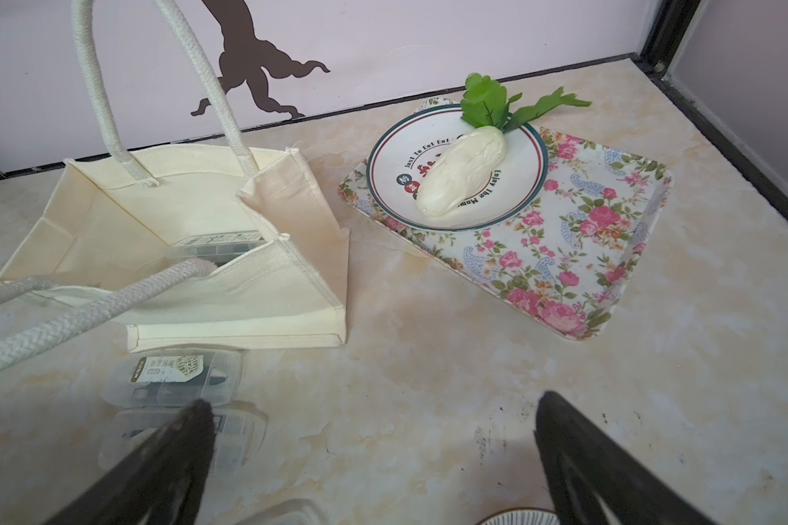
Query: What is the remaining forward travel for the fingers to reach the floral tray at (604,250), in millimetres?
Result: around 208 millimetres
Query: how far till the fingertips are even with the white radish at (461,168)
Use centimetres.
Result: around 26.3 centimetres
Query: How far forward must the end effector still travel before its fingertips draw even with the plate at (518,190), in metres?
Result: around 0.263 metres
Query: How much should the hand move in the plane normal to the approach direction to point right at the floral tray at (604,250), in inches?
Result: 8.4 inches to the right, 2.7 inches down
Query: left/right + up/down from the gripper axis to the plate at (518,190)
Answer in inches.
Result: 5.8 inches to the right, 1.3 inches down
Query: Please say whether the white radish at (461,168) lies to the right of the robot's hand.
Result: yes
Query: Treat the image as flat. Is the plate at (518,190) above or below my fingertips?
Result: above
